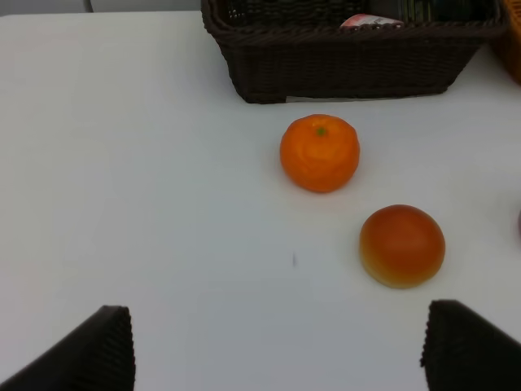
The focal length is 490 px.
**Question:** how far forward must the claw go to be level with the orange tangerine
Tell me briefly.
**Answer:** Still 29.1 cm.

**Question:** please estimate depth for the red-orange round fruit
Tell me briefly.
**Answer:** Depth: 35.6 cm.

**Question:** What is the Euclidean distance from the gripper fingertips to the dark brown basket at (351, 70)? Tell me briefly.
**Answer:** 38.4 cm from the fingertips.

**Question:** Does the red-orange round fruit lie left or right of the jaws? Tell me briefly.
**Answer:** From what I can see, right.

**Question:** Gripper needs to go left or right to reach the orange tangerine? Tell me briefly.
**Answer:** My answer: right.

